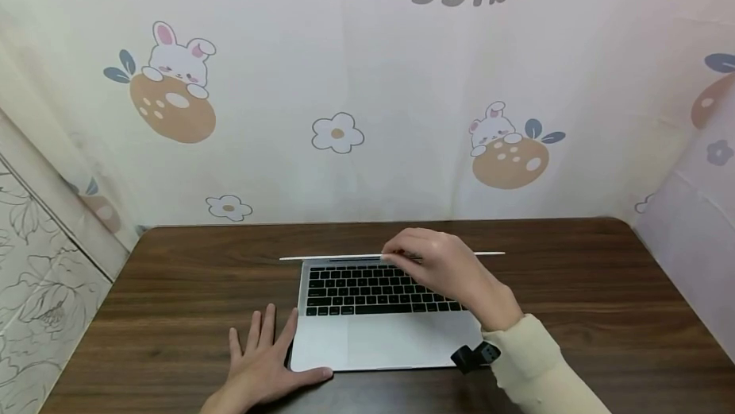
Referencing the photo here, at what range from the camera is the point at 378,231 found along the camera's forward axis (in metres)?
0.764

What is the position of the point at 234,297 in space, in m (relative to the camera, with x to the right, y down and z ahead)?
(-0.230, 0.172, 0.650)

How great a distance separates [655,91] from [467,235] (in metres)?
0.393

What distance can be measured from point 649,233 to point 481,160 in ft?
1.198

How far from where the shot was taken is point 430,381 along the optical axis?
0.546 meters

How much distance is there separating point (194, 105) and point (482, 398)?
62.1cm

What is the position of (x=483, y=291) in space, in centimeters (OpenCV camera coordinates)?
(13.0, 10.5, 42.3)

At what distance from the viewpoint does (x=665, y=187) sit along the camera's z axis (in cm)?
65.6

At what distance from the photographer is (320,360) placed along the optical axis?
22.08 inches

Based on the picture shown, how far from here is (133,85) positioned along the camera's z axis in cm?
52.7

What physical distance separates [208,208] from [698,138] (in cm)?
85.3

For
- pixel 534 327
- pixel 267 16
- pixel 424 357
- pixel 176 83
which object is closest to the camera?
pixel 534 327

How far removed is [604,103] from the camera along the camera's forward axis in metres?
0.560

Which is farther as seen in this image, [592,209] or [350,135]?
[592,209]

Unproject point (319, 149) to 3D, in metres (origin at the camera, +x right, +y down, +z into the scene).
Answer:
(-0.081, -0.110, 0.627)

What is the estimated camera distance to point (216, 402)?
46.6 centimetres

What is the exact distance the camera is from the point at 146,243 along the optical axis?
0.747 metres

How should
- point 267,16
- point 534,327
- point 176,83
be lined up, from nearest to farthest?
1. point 534,327
2. point 267,16
3. point 176,83

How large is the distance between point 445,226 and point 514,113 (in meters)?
0.284

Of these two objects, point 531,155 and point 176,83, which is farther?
point 531,155

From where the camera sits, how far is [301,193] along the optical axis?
2.317ft

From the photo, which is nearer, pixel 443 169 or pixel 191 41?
pixel 191 41

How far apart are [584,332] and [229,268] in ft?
2.015
